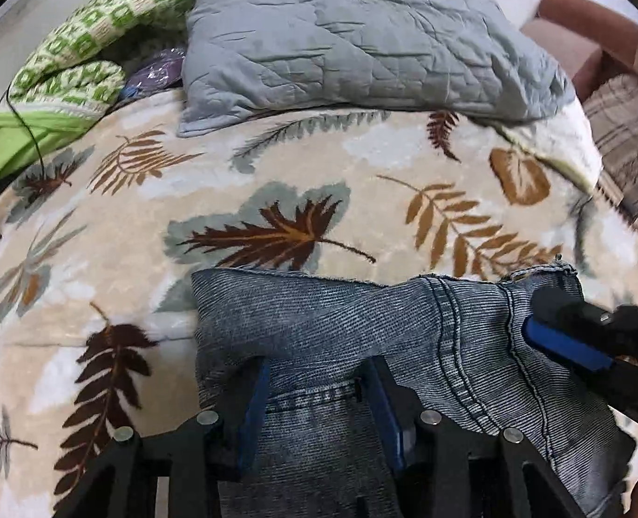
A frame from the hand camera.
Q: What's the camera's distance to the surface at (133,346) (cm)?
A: The depth is 14.2 centimeters.
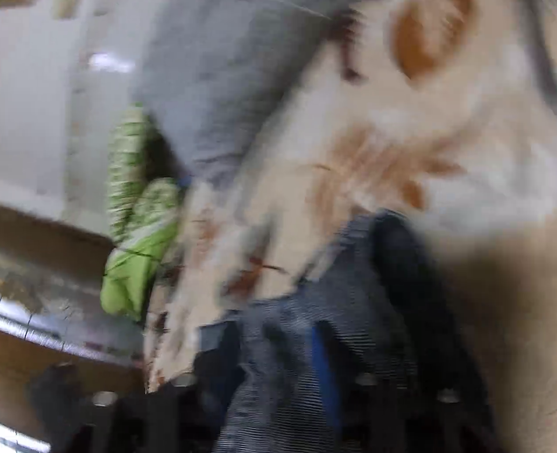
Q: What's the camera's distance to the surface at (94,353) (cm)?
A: The depth is 83.8 centimeters.
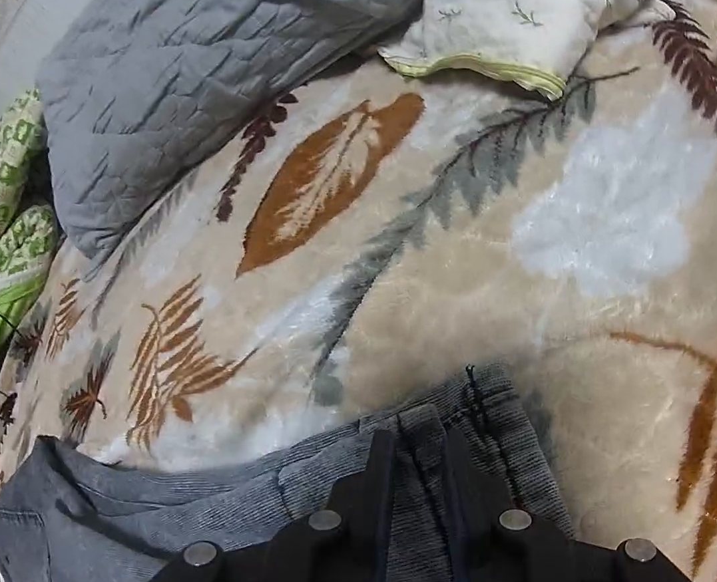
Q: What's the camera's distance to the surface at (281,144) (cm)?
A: The depth is 33.4 centimeters.
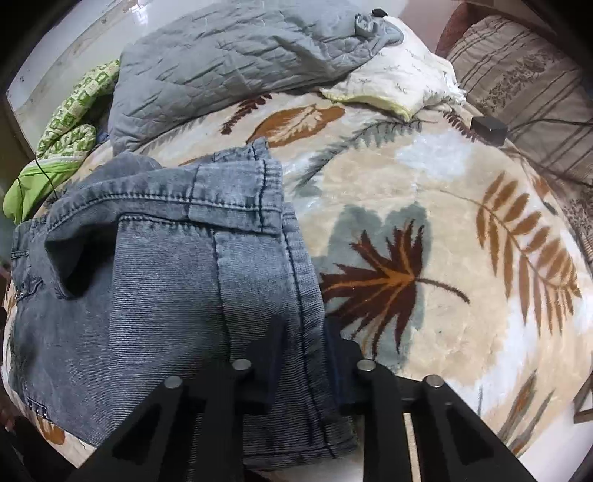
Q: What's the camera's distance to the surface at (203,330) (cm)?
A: The depth is 11.3 centimeters.
